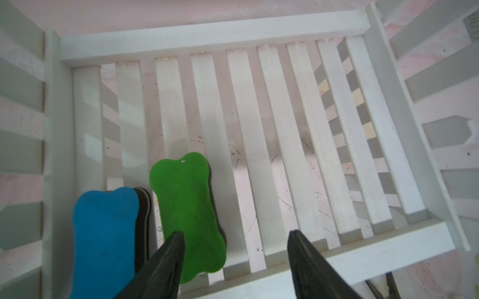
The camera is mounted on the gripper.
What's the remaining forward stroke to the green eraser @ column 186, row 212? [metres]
around 0.014 metres
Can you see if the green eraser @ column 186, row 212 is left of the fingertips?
yes
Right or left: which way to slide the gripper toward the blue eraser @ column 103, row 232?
left
